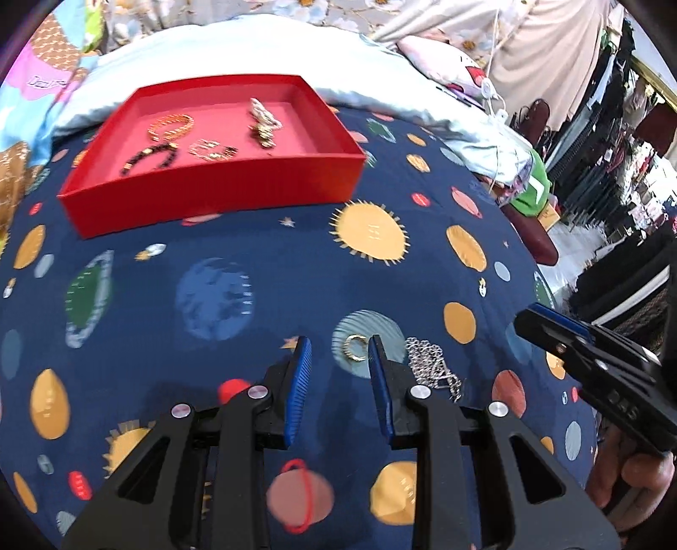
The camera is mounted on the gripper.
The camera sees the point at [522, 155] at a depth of 0.592 metres.
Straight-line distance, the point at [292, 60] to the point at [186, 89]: 0.257 metres.
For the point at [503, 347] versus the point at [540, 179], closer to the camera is the point at [503, 347].
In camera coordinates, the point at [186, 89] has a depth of 0.239 metres.
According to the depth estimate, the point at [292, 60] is 0.386 metres from the camera.
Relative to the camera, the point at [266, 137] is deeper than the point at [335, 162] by 0.059 metres.
